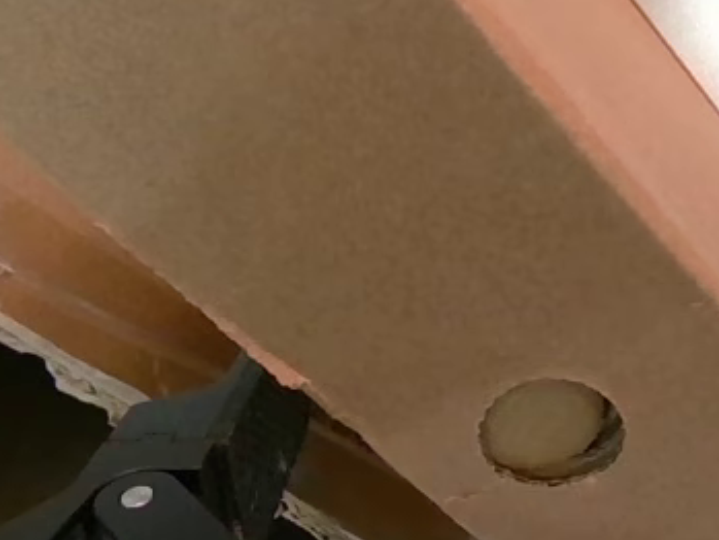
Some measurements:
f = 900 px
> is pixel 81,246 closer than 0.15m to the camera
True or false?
False
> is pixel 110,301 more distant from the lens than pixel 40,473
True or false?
False
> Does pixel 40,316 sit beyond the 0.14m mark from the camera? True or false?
True
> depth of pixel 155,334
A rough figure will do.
Roughly 0.20m
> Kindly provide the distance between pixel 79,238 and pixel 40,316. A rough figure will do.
Roughly 0.03m
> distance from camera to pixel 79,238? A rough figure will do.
Roughly 0.20m
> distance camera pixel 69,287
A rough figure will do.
Roughly 0.19m
